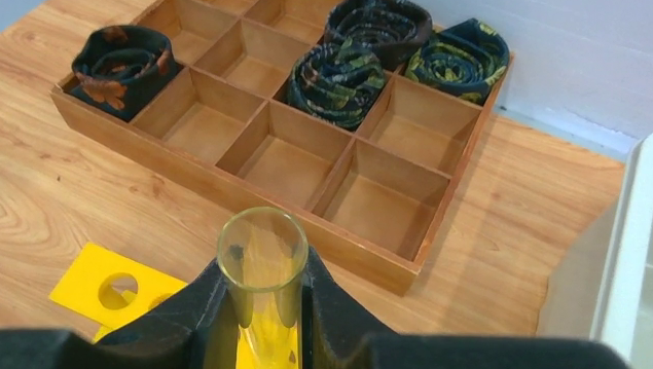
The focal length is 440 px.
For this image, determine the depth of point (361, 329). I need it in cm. 8
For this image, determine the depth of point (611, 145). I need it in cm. 45
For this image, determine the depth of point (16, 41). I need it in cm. 47
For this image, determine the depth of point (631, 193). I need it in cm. 24
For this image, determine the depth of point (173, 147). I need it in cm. 35
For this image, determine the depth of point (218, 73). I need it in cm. 45
